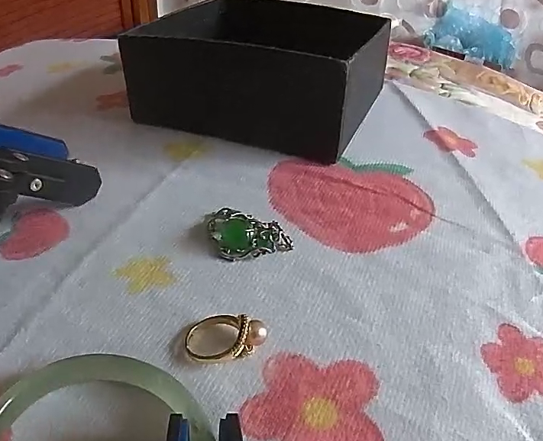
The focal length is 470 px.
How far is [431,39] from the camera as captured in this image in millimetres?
1848

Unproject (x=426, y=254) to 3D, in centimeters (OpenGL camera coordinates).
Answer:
(6.5, -1.2, -19.1)

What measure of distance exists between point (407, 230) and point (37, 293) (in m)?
0.155

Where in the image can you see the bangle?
[84, 375]

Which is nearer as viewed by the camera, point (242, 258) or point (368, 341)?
point (368, 341)

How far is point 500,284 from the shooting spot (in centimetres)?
18.0

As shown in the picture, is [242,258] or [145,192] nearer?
[242,258]

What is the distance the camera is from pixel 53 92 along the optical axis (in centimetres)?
32.3

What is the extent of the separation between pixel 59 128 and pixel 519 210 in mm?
269

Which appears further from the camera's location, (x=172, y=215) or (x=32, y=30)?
(x=32, y=30)

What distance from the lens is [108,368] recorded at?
0.433 feet

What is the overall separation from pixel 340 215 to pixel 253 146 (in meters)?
0.070

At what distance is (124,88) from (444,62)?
1.192 metres

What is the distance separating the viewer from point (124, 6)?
50.95 inches

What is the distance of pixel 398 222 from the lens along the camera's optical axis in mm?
207

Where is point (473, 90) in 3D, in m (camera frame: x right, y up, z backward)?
(0.545, 0.368, -1.155)

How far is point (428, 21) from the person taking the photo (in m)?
1.877

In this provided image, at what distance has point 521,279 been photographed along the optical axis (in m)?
0.184
